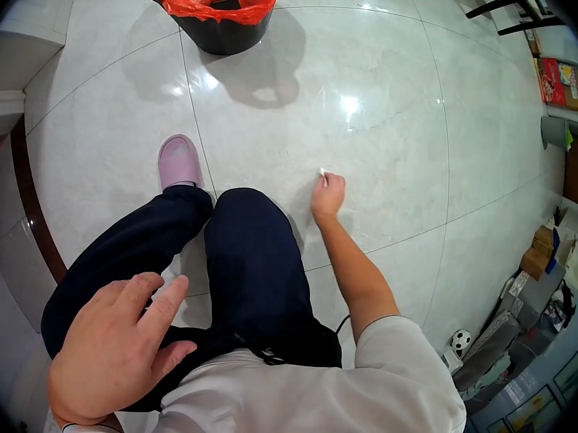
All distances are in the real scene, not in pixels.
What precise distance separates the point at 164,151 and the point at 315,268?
1.815 ft

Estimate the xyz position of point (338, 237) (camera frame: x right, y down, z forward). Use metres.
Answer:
(0.107, 0.045, 0.470)

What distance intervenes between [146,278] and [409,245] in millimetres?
811

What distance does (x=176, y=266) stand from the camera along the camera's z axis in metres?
0.622

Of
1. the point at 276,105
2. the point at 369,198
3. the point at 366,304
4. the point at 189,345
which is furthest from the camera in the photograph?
the point at 369,198

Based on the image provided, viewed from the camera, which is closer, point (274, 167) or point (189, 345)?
point (189, 345)

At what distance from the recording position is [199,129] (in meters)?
0.500

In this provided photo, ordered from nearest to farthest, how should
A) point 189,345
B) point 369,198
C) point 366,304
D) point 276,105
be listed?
point 189,345
point 366,304
point 276,105
point 369,198

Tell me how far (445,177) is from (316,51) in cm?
61.5

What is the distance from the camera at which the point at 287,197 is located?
0.602 meters

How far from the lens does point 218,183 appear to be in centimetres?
55.8

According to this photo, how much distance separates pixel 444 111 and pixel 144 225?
3.045 feet

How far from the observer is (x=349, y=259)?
0.422 meters

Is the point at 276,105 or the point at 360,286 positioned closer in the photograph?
the point at 360,286

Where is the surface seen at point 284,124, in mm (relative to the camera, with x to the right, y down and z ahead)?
(-11, -234, 530)

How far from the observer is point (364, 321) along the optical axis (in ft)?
1.119

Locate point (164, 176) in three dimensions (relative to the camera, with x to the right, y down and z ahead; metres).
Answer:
(-0.312, -0.100, 0.490)

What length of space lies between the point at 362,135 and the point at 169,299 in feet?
1.944

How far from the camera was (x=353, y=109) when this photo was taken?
538 millimetres

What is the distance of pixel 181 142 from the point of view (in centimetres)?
48.3

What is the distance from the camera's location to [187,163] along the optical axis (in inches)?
19.32

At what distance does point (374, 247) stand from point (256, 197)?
18.88 inches

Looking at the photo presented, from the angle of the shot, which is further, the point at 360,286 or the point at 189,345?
the point at 360,286
